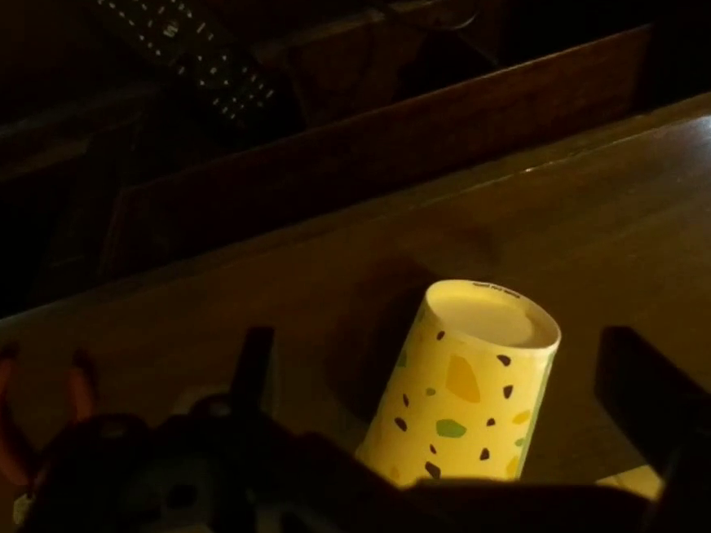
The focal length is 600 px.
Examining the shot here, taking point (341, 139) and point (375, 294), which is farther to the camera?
point (341, 139)

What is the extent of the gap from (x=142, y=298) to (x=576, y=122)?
28.8 cm

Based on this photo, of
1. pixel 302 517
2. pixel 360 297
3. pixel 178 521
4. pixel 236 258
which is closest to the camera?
pixel 302 517

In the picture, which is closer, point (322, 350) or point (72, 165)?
point (322, 350)

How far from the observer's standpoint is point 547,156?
0.26 meters

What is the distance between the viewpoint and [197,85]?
16.82 inches

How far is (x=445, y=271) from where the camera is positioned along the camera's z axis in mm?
283

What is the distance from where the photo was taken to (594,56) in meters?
0.36

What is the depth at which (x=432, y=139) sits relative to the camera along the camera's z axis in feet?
1.23

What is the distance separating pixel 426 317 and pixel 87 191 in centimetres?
23.9

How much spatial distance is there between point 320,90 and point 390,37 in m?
0.07

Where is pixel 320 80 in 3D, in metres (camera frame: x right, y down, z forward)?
(-0.027, -0.146, 0.469)

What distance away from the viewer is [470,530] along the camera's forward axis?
0.08 meters

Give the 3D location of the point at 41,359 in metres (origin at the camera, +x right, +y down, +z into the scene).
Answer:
(-0.141, 0.042, 0.262)

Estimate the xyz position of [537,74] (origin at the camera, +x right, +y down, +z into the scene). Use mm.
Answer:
(108, -114, 364)

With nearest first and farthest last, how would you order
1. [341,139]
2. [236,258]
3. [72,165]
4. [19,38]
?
[236,258] → [341,139] → [19,38] → [72,165]

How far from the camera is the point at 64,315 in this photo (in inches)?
9.87

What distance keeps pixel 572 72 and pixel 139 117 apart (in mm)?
309

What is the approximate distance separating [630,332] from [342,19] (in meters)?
0.37

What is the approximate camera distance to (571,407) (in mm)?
363

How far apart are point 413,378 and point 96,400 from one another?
152 mm

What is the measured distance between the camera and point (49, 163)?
1.510ft

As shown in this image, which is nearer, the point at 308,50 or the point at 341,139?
the point at 341,139
